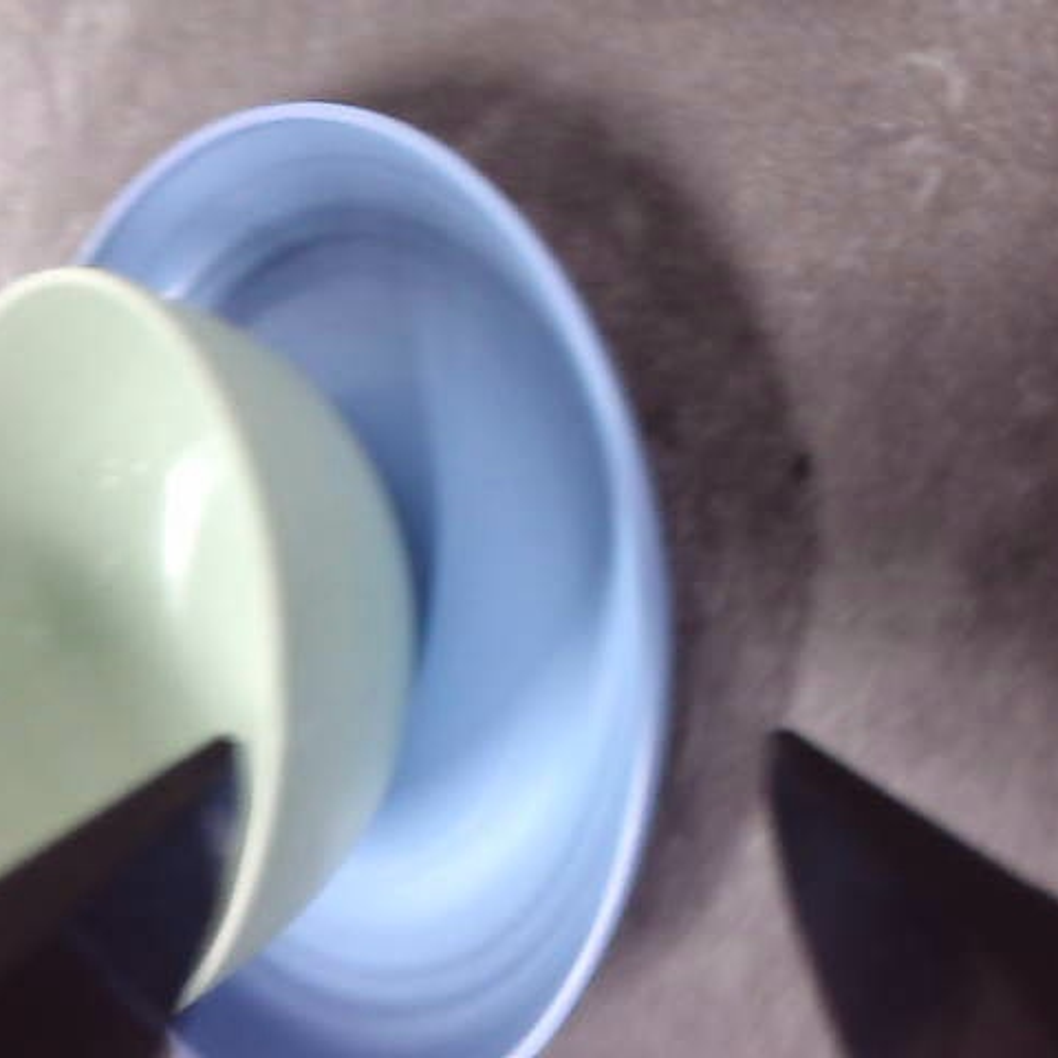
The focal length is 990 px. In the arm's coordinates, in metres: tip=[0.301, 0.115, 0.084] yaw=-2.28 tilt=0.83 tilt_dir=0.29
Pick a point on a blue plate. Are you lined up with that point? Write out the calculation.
Blue plate: pixel (314, 221)
Spot straight below the gripper: (645, 736)
Gap right in the picture ≈ -0.086 m
Gap up in the picture ≈ 0.097 m
Picture right, in the arm's axes = (cos(yaw), sin(yaw)) = (cos(-2.28), sin(-2.28)) = (-0.651, -0.759)
Picture up, in the arm's axes = (-sin(yaw), cos(yaw)) = (0.759, -0.651)
Move = gap right · picture right + gap up · picture up = -0.086 · (-0.651, -0.759) + 0.097 · (0.759, -0.651) = (0.130, 0.002) m
Goal = tip + move = (0.301, 0.115) + (0.130, 0.002) = (0.431, 0.117) m
Distance to move = √(0.130² + 0.002²) = 0.130 m
Lined up (within 0.02 m)? 0.130 ≥ 0.02, so no
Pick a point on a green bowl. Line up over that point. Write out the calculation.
Green bowl: pixel (157, 560)
Spot straight below the gripper: (645, 736)
Gap right in the picture ≈ -0.144 m
Gap up in the picture ≈ 0.025 m
Picture right, in the arm's axes = (cos(yaw), sin(yaw)) = (cos(-2.28), sin(-2.28)) = (-0.651, -0.759)
Picture up, in the arm's axes = (-sin(yaw), cos(yaw)) = (0.759, -0.651)
Move = gap right · picture right + gap up · picture up = -0.144 · (-0.651, -0.759) + 0.025 · (0.759, -0.651) = (0.113, 0.093) m
Goal = tip + move = (0.301, 0.115) + (0.113, 0.093) = (0.414, 0.208) m
Distance to move = √(0.113² + 0.093²) = 0.146 m
Already lined up (within 0.02 m)? 0.146 ≥ 0.02, so no
